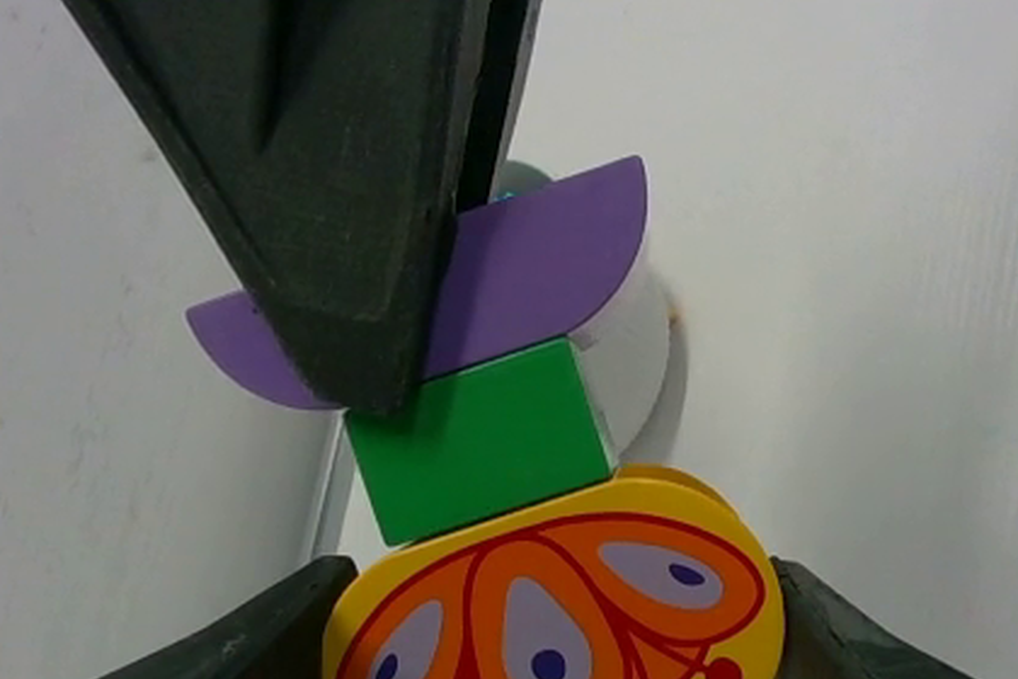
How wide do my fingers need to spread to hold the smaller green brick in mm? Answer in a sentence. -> Side to side, the width of the smaller green brick is about 18 millimetres.
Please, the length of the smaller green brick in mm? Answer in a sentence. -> At full length, the smaller green brick measures close to 30 millimetres.
